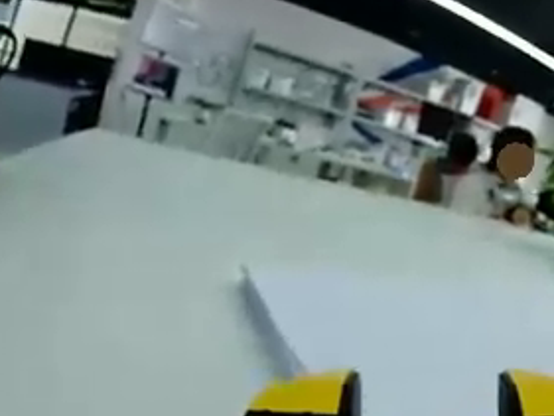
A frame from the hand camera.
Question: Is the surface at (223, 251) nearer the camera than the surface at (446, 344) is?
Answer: No.

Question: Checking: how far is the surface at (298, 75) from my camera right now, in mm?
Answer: 5266 millimetres.

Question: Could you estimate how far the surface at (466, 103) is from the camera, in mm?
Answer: 5381 millimetres.

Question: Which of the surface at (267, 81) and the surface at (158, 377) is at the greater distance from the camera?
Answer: The surface at (267, 81).

